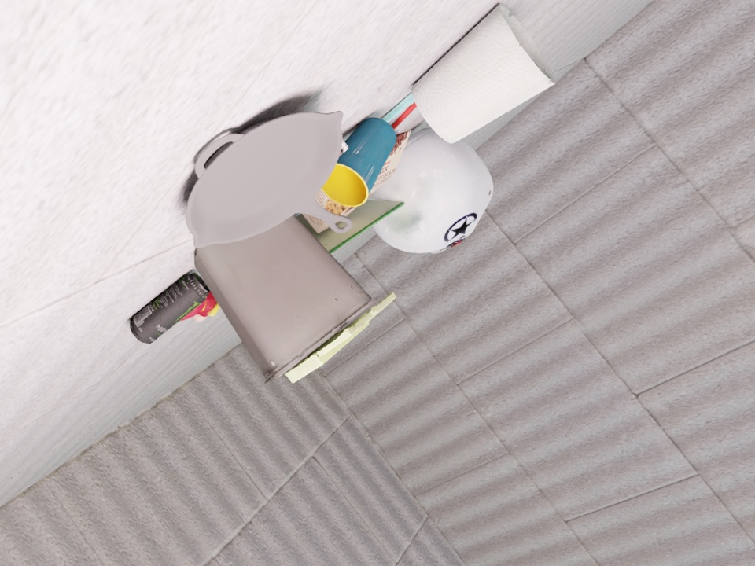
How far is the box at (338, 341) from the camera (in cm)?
109.2
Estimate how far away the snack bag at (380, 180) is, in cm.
120.9
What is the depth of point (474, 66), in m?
0.964
